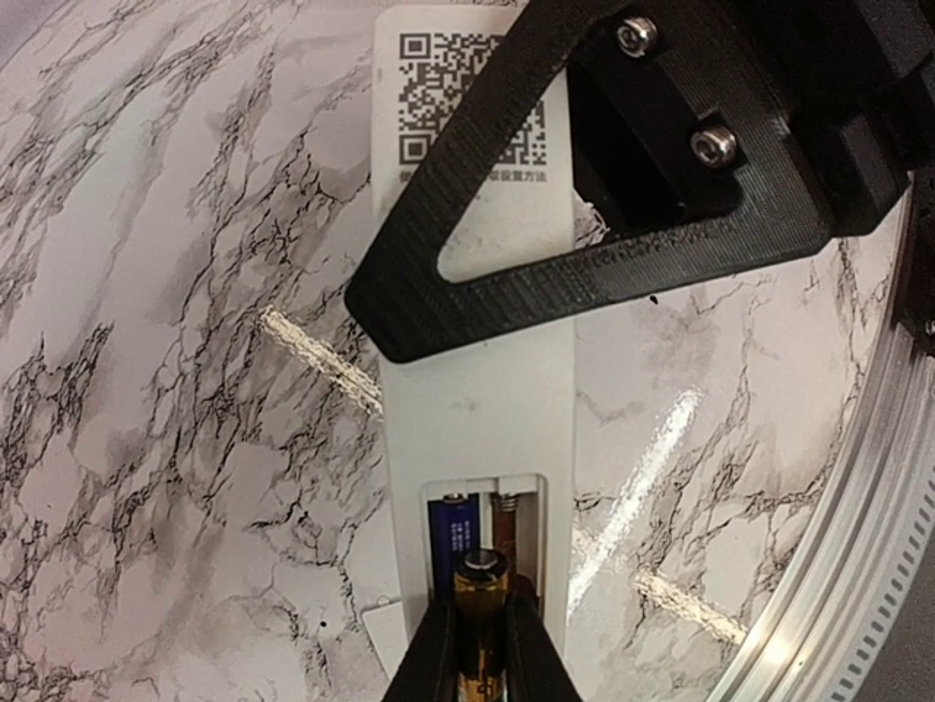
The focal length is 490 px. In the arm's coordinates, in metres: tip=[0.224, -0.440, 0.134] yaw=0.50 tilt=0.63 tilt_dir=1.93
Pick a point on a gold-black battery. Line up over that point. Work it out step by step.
Gold-black battery: pixel (482, 574)
Where the gripper would land: (481, 617)
Error right in the image ≈ 0.000 m
Error up in the image ≈ 0.013 m
Image right, in the arm's axes = (cos(yaw), sin(yaw)) = (cos(0.50), sin(0.50)) = (0.878, 0.479)
Image up, in the arm's axes = (-sin(yaw), cos(yaw)) = (-0.479, 0.878)
Move = error right × image right + error up × image up = 0.000 × (0.878, 0.479) + 0.013 × (-0.479, 0.878) = (-0.006, 0.011) m
New position = tip + move = (0.224, -0.440) + (-0.006, 0.011) = (0.218, -0.429) m
Length of the move = √((-0.006)² + 0.011²) = 0.013 m
Lined up already (within 0.02 m)? 0.013 < 0.02, so yes
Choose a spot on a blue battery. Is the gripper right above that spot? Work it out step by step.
Blue battery: pixel (453, 515)
Where the gripper would land: (481, 617)
Error right in the image ≈ -0.005 m
Error up in the image ≈ 0.023 m
Image right, in the arm's axes = (cos(yaw), sin(yaw)) = (cos(0.50), sin(0.50)) = (0.878, 0.479)
Image up, in the arm's axes = (-sin(yaw), cos(yaw)) = (-0.479, 0.878)
Move = error right × image right + error up × image up = -0.005 × (0.878, 0.479) + 0.023 × (-0.479, 0.878) = (-0.015, 0.018) m
New position = tip + move = (0.224, -0.440) + (-0.015, 0.018) = (0.209, -0.422) m
Length of the move = √((-0.015)² + 0.018²) = 0.023 m
Lined up (within 0.02 m)? 0.023 ≥ 0.02, so no
